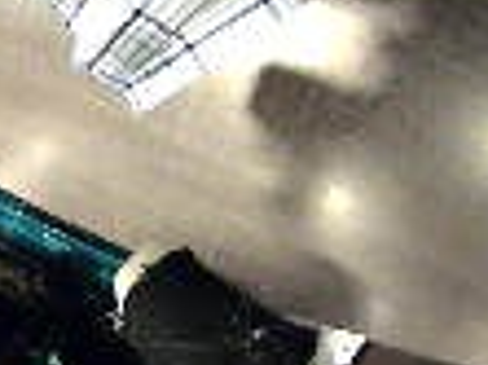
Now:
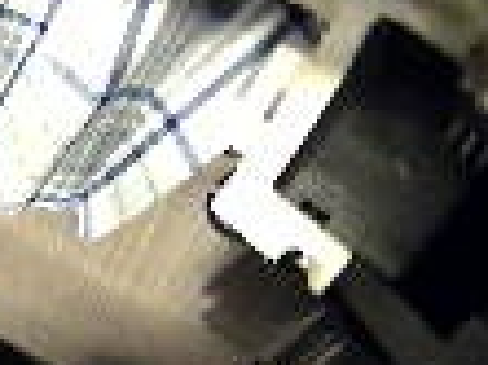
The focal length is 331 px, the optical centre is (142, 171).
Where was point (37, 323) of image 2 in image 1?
[108, 186]
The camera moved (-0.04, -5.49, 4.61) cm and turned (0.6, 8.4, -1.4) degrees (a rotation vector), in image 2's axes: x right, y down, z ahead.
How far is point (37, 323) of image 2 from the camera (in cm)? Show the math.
In image 1: (108, 186)
Lens distortion: too large to triangulate
Depth by eye: about 13.0 cm
